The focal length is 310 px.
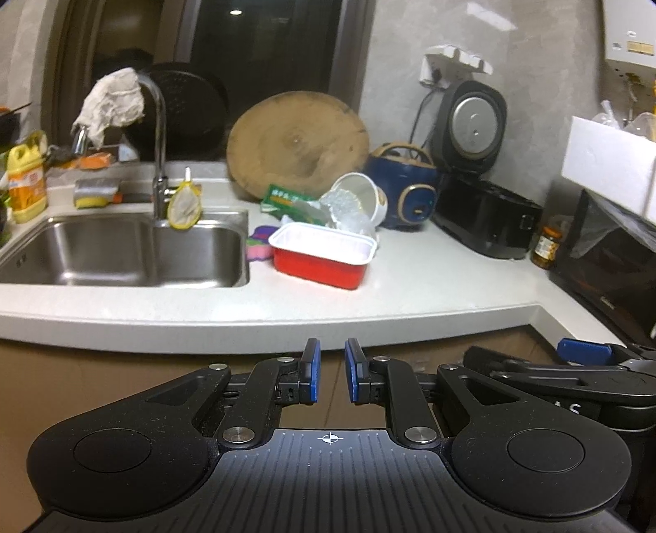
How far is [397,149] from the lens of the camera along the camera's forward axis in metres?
0.834

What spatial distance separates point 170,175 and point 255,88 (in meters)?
0.367

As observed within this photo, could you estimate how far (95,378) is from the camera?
0.381m

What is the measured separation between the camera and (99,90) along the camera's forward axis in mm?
426

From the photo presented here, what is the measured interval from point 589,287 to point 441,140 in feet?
1.993

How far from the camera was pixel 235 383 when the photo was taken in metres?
0.089

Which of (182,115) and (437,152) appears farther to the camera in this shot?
(437,152)

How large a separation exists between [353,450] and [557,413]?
5.3 cm

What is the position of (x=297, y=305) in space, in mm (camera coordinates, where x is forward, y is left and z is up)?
(450, 45, -57)

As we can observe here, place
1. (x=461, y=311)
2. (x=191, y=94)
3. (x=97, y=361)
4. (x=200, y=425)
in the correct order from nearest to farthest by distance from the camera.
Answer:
(x=200, y=425)
(x=97, y=361)
(x=461, y=311)
(x=191, y=94)

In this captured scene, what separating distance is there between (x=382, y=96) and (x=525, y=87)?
1.783ft

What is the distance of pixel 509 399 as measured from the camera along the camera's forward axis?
0.068 meters

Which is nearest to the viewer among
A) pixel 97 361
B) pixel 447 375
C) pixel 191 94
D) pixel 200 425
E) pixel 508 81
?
pixel 200 425

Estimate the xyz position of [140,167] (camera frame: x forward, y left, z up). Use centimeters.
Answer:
(76.1, 55.8, 29.7)

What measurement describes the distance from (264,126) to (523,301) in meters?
0.784

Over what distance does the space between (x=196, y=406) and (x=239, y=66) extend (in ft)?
3.251

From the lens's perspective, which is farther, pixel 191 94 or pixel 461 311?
pixel 191 94

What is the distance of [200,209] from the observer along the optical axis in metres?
0.737

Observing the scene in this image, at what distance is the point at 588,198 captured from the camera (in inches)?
20.86

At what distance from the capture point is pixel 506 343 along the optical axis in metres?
0.593

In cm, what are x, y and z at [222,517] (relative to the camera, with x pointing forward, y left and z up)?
(3.6, 1.7, -4.1)

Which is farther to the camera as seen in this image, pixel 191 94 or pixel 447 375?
pixel 191 94

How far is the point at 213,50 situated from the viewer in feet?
2.382
